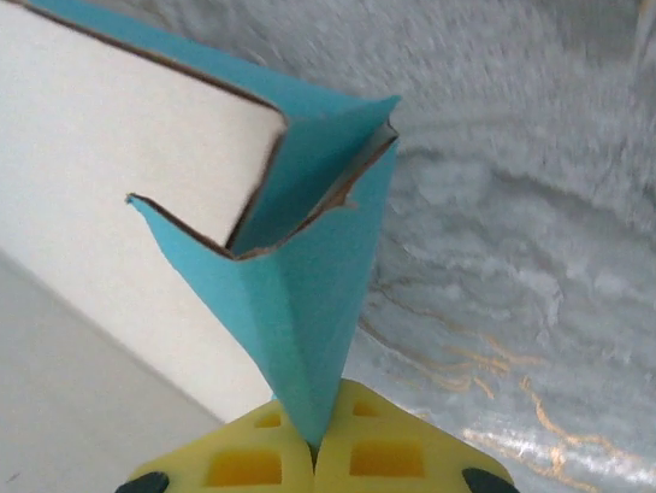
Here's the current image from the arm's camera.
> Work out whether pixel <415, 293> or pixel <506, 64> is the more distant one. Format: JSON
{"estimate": "pixel <415, 293>"}
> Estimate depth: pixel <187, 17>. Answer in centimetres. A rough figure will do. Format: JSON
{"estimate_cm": 22}
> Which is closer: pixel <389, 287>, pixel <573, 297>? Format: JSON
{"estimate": "pixel <573, 297>"}
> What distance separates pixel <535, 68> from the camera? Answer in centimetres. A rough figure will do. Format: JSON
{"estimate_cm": 15}
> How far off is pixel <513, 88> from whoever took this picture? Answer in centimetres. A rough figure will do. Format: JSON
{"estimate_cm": 15}
